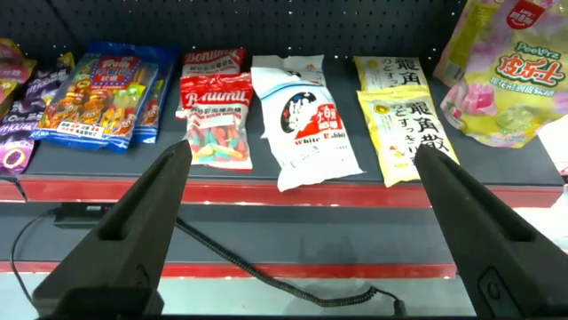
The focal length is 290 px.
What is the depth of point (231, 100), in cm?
49.0
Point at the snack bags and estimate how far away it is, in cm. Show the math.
Position in the image: (311, 116)
Opposite edges: (294, 75), (320, 182)
Size in pixels = √((320 − 294)² + (182 − 75)²) = 110 px
Actual size ≈ 17.6 cm
Distance = focal length × actual size ÷ size in pixels = 290 × 17.6 ÷ 110 = 46.4 cm
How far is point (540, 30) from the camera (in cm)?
39.7
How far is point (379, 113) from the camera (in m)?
0.493
